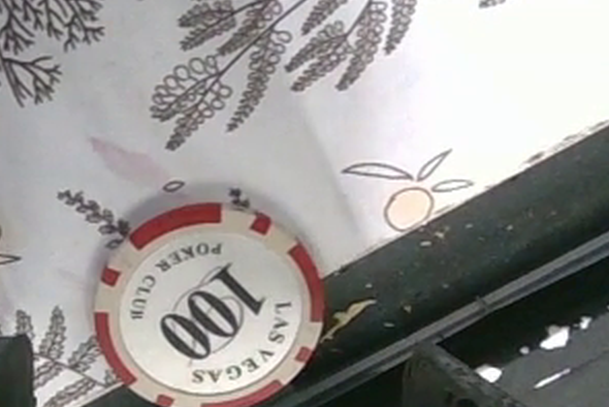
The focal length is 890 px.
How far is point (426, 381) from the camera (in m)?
0.13
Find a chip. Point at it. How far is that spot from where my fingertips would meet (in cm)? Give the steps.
Where the fingertips would meet: pixel (212, 357), depth: about 14.9 cm
Chip: pixel (211, 292), depth: about 15.5 cm
Forward = object depth - fingertip depth = 15.5 - 14.9 = 0.6 cm
Right of the fingertips: about 0.0 cm
Down from the fingertips: about -1.0 cm
Straight-line distance = sqrt(forward^2 + right^2 + down^2) = sqrt(0.6^2 + 0.0^2 + (-1.0)^2) = 1.2 cm
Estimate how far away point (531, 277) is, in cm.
16.6
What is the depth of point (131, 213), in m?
0.15
